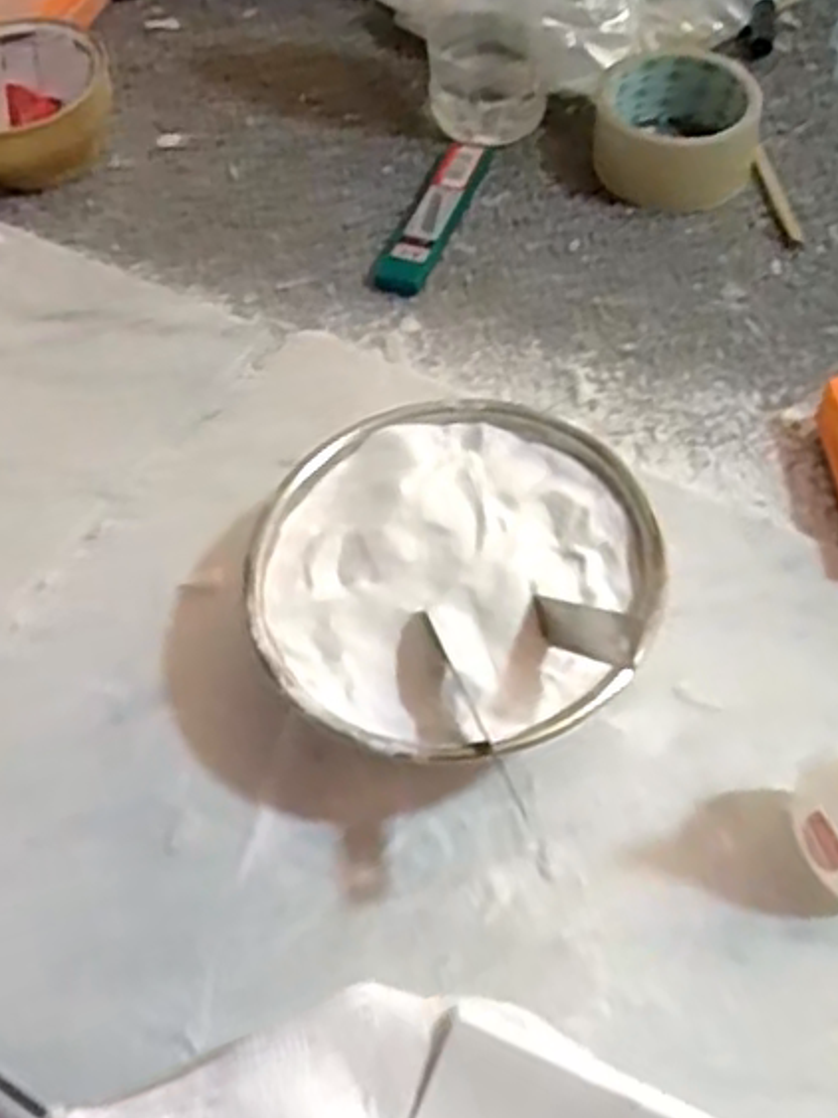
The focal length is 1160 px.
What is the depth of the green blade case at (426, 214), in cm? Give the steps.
Edges: (471, 146), (388, 294)
Physical span ≈ 9.0 cm
Apparent span = √((471 - 388)² + (294 - 146)²) = 170 px
Depth = focal length · physical span / apparent span = 1160 · 9.0 / 170 = 61.4 cm
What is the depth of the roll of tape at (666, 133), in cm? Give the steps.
Edges: (591, 133), (759, 133)
Physical span ≈ 9.2 cm
Apparent span = 759 - 591 = 168 px
Depth = focal length · physical span / apparent span = 1160 · 9.2 / 168 = 63.5 cm
